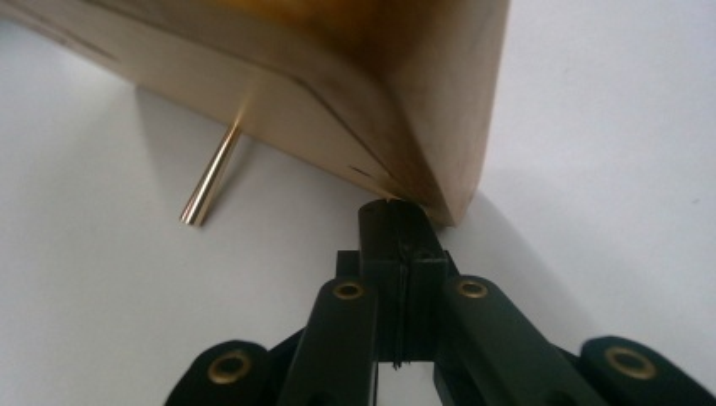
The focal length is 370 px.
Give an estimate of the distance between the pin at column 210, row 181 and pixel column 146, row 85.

61 mm

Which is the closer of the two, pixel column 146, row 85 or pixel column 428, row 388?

Pixel column 428, row 388

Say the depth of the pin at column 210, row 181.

149 mm

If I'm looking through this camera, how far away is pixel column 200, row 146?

158 mm

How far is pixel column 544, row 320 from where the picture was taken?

114 mm

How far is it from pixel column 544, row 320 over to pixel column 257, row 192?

110 mm

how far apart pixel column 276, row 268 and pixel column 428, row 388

62 mm

